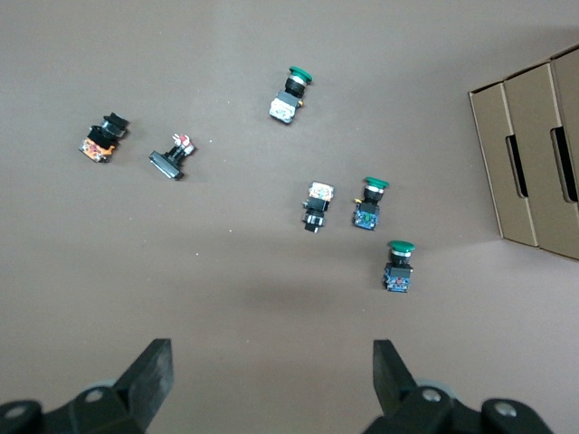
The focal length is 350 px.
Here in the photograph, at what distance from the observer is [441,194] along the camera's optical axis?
0.554 m

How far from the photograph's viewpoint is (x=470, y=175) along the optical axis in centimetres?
55.0

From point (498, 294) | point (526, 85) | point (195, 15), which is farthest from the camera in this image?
point (498, 294)

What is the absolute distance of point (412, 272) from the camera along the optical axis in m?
0.571

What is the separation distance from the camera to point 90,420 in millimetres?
96

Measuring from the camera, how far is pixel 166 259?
57.0 centimetres

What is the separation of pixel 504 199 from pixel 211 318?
500 mm

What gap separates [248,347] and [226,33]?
1.646 ft

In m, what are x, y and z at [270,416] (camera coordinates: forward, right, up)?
(0.606, -0.038, -0.345)

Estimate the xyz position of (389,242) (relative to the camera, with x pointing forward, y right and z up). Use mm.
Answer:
(565, 157, -39)

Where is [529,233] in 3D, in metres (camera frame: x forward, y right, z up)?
(0.488, 0.334, -0.022)

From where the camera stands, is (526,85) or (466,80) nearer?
(526,85)

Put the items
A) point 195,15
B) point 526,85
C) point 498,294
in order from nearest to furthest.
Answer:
point 526,85
point 195,15
point 498,294

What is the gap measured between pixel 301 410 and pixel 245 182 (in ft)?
1.325

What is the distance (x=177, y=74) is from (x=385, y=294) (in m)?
0.479

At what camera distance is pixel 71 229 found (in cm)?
56.4

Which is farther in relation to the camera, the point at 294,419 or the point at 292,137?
the point at 294,419

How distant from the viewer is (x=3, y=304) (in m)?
0.581

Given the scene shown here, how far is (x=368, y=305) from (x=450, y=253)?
157mm

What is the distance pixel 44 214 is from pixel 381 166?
54.5 centimetres

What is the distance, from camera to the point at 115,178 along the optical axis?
0.553 meters

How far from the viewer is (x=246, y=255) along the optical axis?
56.9cm
